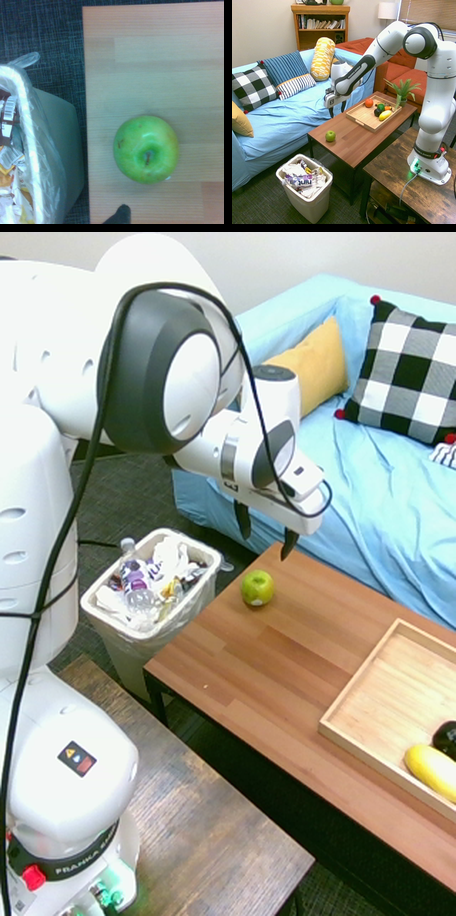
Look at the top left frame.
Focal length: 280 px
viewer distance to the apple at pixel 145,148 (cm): 28.0
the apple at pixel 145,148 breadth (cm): 6.6
